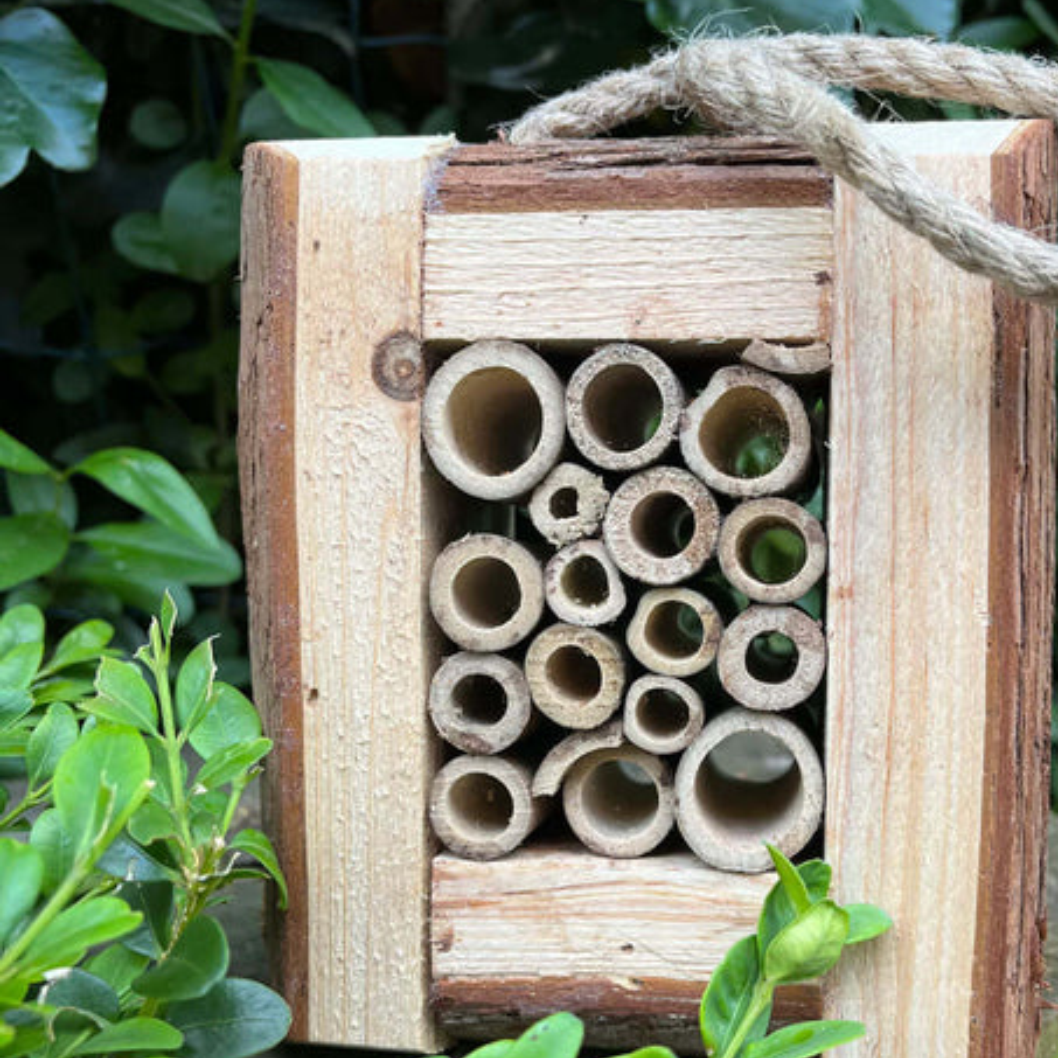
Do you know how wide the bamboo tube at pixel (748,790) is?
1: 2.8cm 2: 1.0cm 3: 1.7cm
1
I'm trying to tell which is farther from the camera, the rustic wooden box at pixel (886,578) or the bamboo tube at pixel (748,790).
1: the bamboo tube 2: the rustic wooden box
1
